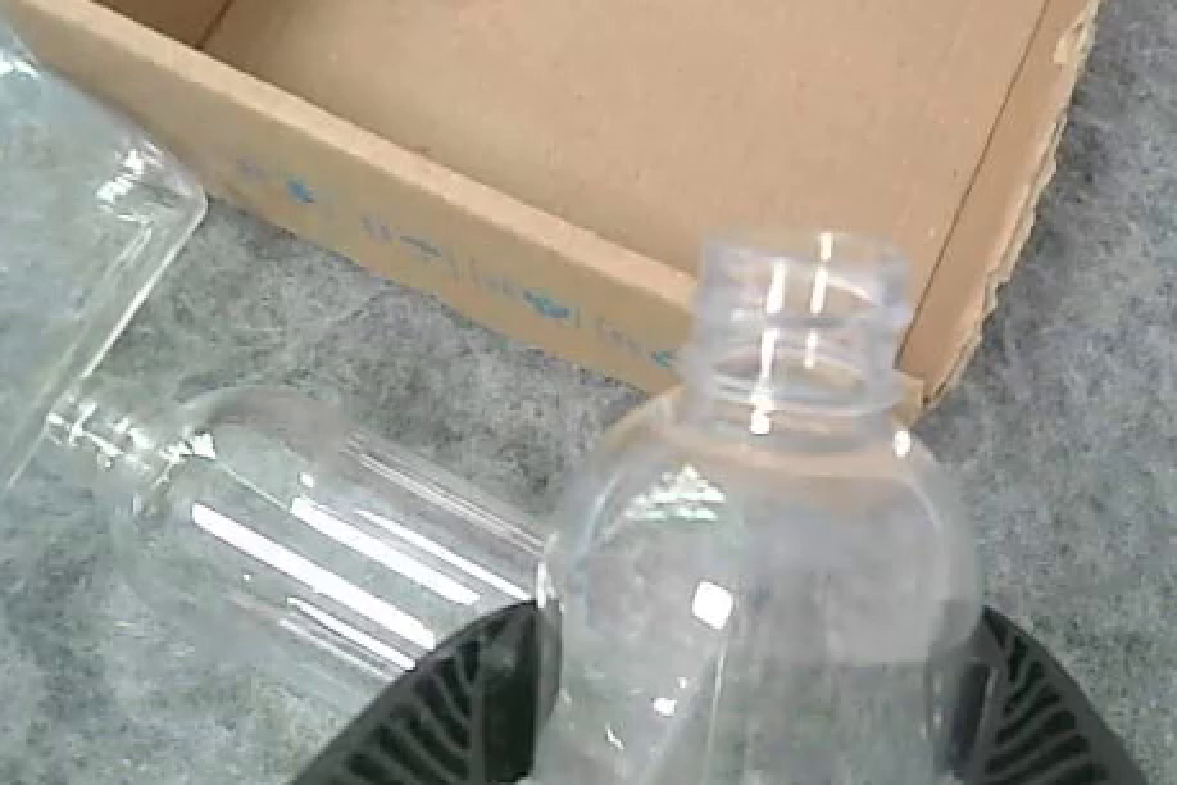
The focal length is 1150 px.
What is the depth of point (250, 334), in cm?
23.2
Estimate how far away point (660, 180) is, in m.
0.24
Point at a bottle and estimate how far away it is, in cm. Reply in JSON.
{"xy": [760, 581], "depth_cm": 13.1}
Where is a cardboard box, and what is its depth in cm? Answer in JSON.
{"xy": [788, 29], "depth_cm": 25.3}
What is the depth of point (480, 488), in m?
0.23
